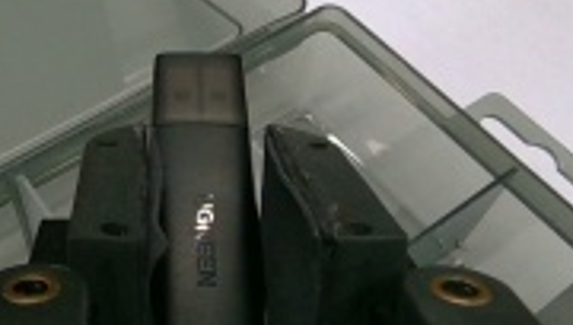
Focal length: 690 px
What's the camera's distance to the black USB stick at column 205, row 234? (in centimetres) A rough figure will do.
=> around 9 centimetres
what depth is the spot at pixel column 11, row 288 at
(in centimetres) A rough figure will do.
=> around 7 centimetres
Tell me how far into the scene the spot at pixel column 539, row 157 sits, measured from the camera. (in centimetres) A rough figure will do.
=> around 18 centimetres
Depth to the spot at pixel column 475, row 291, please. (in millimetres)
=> around 78 millimetres
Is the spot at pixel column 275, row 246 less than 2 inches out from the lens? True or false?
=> false
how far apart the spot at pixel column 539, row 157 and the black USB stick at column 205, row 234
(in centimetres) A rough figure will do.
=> around 12 centimetres
